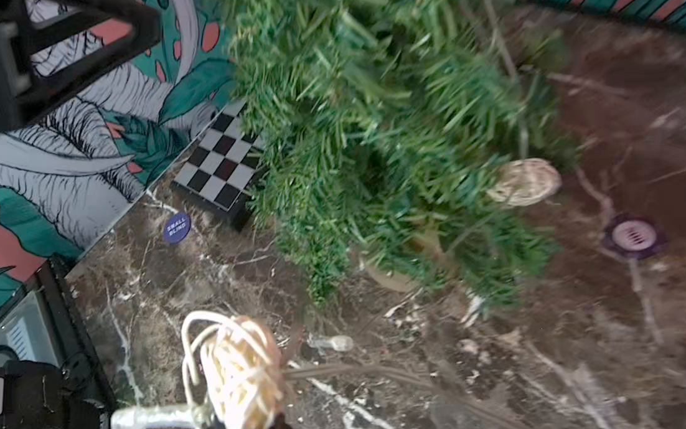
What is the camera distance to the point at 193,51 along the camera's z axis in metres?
0.657

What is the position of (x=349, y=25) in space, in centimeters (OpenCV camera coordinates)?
(0.1, -8.9, 21.6)

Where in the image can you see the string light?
[233, 375]

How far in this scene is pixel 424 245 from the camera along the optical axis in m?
0.302

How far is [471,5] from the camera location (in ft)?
0.739

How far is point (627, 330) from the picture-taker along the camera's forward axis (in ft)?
1.342

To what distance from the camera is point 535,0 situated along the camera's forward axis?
0.615 meters

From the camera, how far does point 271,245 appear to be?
53.2 centimetres

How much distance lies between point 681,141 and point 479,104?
34.5 centimetres

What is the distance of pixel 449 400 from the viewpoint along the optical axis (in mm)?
410

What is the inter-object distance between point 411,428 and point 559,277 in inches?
7.28

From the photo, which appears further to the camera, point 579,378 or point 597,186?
point 597,186

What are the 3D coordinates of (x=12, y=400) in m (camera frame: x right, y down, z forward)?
(-0.328, 0.175, 0.353)

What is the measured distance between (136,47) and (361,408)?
36.1 centimetres

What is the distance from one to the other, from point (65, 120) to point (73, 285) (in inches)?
9.60

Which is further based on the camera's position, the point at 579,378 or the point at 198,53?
the point at 198,53

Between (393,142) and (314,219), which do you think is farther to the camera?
(314,219)

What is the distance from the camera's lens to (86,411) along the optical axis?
17.13 inches
